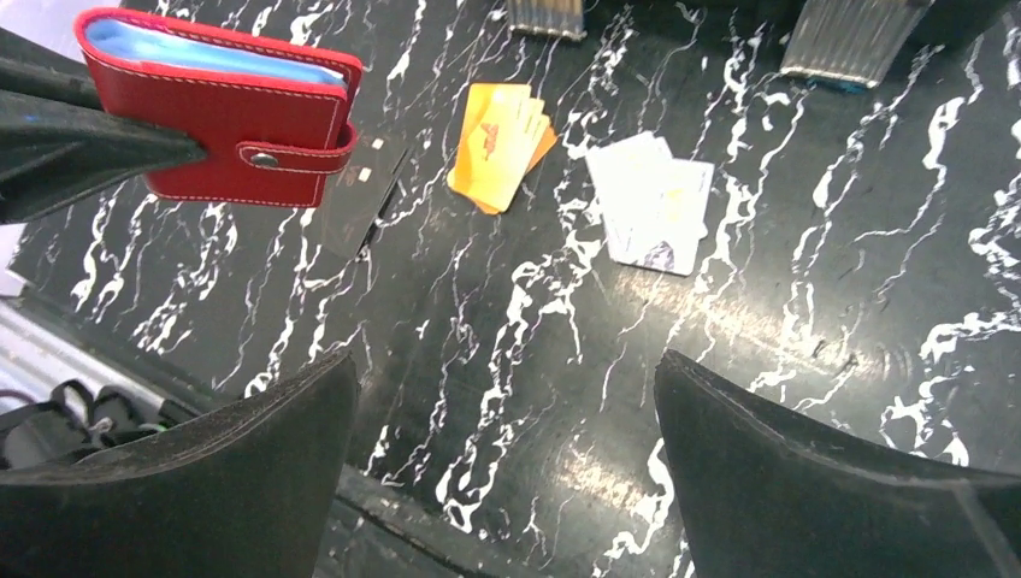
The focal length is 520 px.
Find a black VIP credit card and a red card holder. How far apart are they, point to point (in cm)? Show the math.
Black VIP credit card: pixel (359, 189), depth ≈ 47.0 cm
Red card holder: pixel (271, 129), depth ≈ 18.9 cm
Gap across the image ≈ 6.0 cm
Depth gap = 47.0 - 18.9 = 28.1 cm
Distance = sqrt(gap across the image^2 + depth gap^2) = sqrt(6.0^2 + 28.1^2) = 28.7 cm
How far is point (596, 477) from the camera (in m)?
0.389
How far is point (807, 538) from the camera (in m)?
0.072
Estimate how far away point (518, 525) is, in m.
0.399
